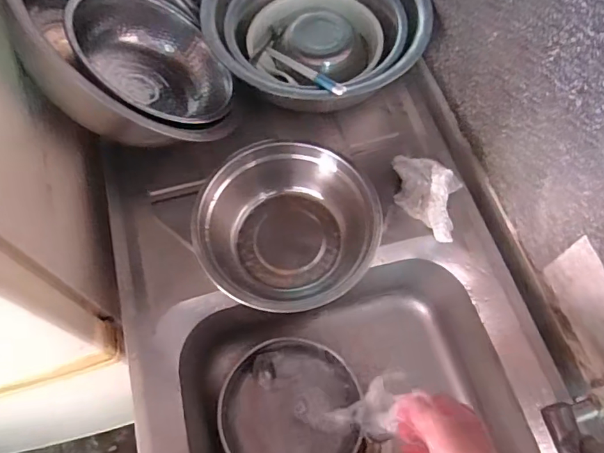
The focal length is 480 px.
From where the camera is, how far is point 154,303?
637 mm

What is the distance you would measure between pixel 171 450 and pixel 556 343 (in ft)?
1.655

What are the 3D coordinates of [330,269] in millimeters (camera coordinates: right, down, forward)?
(38, 58, 640)

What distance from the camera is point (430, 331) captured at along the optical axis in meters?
0.747

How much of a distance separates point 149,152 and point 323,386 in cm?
46.2

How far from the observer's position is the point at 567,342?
602mm

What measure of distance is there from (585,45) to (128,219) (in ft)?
1.917

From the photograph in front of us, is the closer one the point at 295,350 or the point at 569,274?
the point at 569,274

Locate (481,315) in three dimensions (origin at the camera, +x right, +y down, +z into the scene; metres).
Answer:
(0.241, 0.120, 0.641)

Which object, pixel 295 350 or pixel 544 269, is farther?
pixel 295 350

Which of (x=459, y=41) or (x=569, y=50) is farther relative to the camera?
(x=459, y=41)

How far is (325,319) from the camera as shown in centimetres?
80.6

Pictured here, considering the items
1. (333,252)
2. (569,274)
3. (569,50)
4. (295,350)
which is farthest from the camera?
(295,350)

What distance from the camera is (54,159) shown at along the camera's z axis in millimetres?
602

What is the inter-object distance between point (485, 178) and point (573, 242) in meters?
0.188

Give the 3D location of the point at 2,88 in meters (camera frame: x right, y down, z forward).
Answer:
(-0.327, -0.151, 0.520)

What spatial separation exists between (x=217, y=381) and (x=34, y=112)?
0.446 meters

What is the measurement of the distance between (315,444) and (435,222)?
35.5 cm

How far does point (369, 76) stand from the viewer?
668 mm

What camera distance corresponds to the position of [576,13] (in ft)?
1.501

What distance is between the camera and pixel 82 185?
671mm

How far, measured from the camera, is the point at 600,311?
524 mm

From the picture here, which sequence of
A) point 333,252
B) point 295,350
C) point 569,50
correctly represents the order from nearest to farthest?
1. point 569,50
2. point 333,252
3. point 295,350
